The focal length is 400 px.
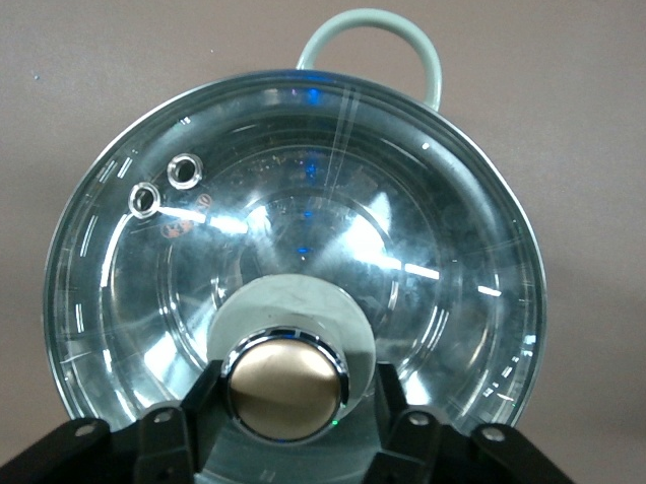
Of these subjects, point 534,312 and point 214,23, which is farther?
point 214,23

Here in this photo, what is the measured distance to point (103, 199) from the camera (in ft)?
0.595

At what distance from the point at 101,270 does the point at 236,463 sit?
118 mm

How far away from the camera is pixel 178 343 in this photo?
0.221 meters

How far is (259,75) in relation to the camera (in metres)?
0.169

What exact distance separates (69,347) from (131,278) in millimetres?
42

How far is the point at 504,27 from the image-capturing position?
29.4 cm

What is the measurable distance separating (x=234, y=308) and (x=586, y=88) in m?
0.317

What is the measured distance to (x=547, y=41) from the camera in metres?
0.296

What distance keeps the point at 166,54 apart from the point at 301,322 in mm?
252

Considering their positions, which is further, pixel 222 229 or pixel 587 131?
pixel 587 131

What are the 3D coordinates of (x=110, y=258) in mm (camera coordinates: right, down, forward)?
(-105, 8, 195)

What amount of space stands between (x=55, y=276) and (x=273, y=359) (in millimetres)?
120

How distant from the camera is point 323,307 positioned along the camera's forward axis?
0.154 m

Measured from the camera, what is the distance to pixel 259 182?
0.706 feet

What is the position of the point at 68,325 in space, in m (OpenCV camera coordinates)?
(-0.121, 0.040, 0.187)

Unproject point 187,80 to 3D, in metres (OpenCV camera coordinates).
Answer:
(-0.102, -0.122, 0.297)

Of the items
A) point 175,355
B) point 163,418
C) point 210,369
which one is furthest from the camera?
point 175,355

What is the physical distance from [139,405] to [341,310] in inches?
5.02

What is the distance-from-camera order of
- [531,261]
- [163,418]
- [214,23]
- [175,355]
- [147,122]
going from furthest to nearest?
[214,23]
[175,355]
[531,261]
[147,122]
[163,418]

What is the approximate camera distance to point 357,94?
0.178 metres

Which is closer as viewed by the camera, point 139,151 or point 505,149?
point 139,151

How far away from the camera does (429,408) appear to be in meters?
0.119
